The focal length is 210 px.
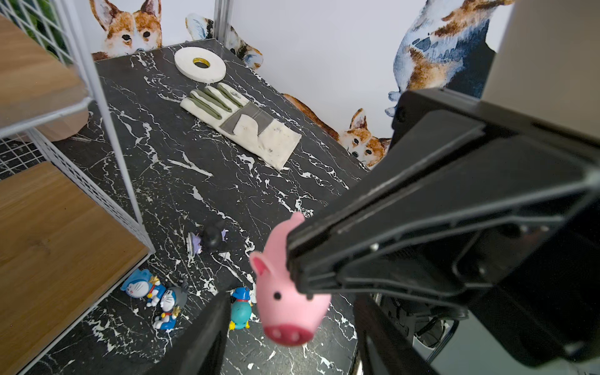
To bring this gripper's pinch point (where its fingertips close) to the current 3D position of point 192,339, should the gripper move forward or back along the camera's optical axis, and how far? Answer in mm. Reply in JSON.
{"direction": "back", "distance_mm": 31}

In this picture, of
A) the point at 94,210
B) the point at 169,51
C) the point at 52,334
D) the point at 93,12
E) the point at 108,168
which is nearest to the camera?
the point at 52,334

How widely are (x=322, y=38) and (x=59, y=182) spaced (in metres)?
0.578

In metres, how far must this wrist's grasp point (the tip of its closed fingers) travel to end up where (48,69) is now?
0.158

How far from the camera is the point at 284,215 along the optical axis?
1.361 ft

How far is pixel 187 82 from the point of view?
1.622 feet

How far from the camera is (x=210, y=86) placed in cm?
49.1

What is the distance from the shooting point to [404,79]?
489mm

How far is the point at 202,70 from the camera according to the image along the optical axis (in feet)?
1.706

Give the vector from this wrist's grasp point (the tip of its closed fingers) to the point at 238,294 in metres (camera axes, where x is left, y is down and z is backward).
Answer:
(0.077, 0.096, -0.199)

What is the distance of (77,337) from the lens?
0.231 meters

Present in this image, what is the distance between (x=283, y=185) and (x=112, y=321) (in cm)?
31.7

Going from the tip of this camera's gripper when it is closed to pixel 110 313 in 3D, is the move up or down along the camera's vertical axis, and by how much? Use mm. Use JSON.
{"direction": "down", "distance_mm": 96}

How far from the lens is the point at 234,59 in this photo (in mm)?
614

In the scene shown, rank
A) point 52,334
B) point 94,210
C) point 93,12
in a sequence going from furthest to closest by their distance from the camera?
1. point 93,12
2. point 94,210
3. point 52,334

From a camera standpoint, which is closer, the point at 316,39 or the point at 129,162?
the point at 129,162

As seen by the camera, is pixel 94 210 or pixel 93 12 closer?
pixel 94 210

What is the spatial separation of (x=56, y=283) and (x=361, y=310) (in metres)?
0.336

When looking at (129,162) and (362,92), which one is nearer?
(129,162)

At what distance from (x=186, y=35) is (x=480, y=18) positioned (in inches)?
26.78

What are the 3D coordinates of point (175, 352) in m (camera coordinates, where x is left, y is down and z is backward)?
(0.034, 0.046, -0.060)

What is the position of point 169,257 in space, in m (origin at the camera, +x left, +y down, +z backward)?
(0.180, 0.100, -0.304)

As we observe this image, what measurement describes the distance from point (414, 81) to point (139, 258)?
23.98 inches

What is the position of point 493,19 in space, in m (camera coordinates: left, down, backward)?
(-0.356, -0.272, -0.373)

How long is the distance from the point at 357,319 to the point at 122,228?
1.074 feet

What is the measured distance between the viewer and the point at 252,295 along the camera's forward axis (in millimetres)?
319

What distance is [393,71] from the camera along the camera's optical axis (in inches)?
19.39
